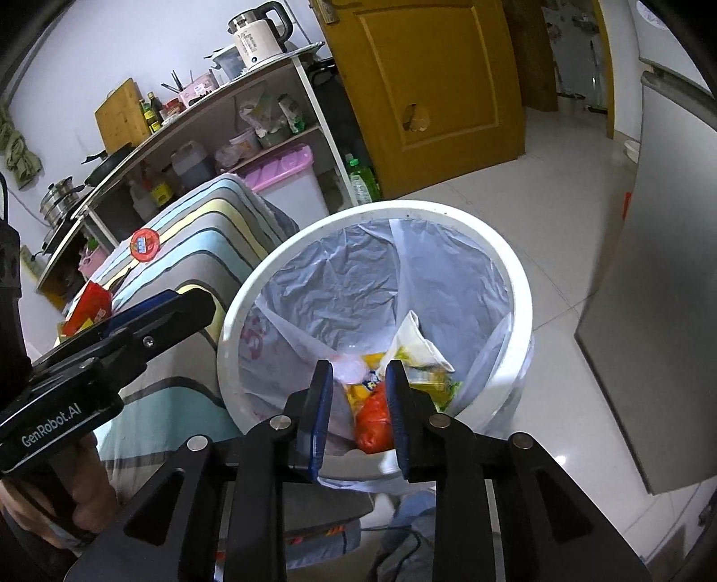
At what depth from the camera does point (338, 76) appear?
2.899 ft

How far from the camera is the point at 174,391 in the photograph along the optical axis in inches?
5.44

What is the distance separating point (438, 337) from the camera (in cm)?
29.8

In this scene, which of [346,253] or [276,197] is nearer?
[346,253]

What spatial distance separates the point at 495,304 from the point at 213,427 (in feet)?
0.712

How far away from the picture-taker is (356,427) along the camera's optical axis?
0.241m

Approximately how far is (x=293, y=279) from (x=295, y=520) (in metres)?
0.226

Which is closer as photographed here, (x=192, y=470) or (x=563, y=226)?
(x=192, y=470)

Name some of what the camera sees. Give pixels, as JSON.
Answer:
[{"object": "red packet", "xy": [87, 309]}]

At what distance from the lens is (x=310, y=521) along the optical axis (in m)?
0.153

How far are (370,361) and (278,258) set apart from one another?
0.177 meters

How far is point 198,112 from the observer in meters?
0.685

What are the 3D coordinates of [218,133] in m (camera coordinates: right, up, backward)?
(-0.660, 0.803, -1.024)

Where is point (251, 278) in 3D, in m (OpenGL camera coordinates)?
(-0.101, 0.022, -0.252)

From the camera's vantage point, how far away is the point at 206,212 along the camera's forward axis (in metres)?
0.323

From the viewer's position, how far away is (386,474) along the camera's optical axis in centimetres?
11.2

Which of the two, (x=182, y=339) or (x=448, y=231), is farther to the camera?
(x=448, y=231)

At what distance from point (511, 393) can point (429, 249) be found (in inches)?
6.59
